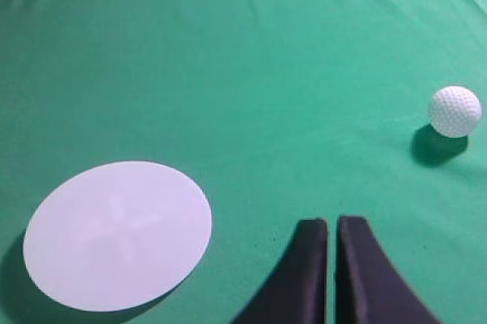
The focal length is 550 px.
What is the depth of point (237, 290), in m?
0.345
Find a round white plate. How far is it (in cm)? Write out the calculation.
Position in the image: (120, 233)
Opposite edges: (25, 236), (209, 236)
Apparent size = 209 - 25 = 184 px
Real size ≈ 11.7 cm
Depth = focal length · real size / apparent size = 550 · 11.7 / 184 = 35.0 cm
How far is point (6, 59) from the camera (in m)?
0.533
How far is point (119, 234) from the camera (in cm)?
37.1
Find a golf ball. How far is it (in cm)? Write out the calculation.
Position in the image: (455, 108)
Opposite edges: (429, 112), (480, 112)
Apparent size = 480 - 429 = 51 px
Real size ≈ 3.8 cm
Depth = focal length · real size / apparent size = 550 · 3.8 / 51 = 41.0 cm
